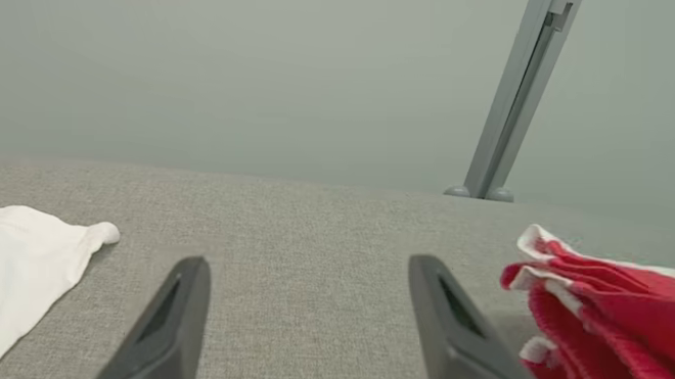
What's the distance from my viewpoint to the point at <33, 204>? 31.4 cm or so.
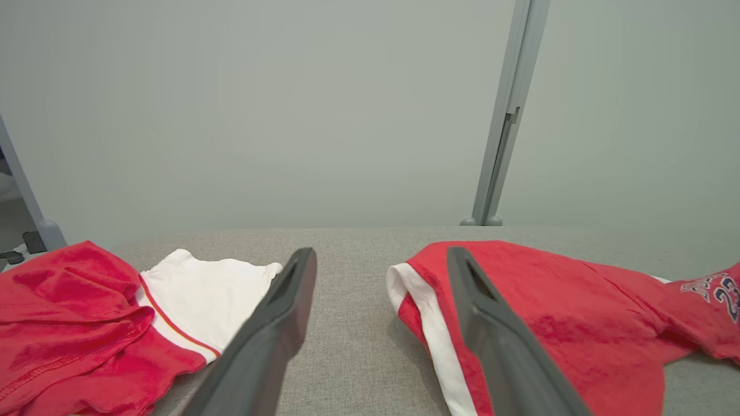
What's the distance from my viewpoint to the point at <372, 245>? 42.3 cm or so.
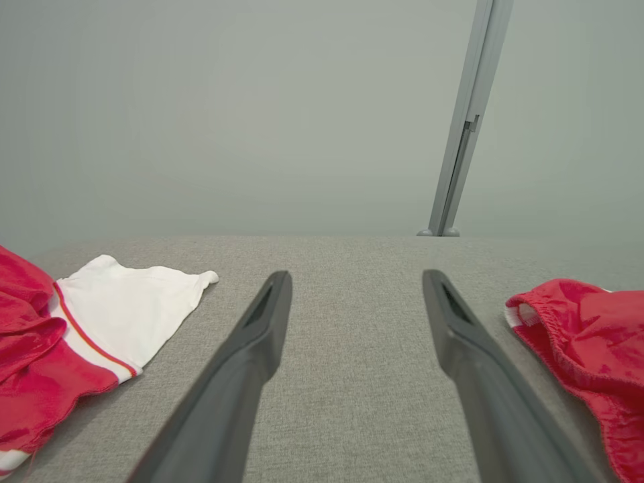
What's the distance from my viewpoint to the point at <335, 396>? 22.1 cm or so.
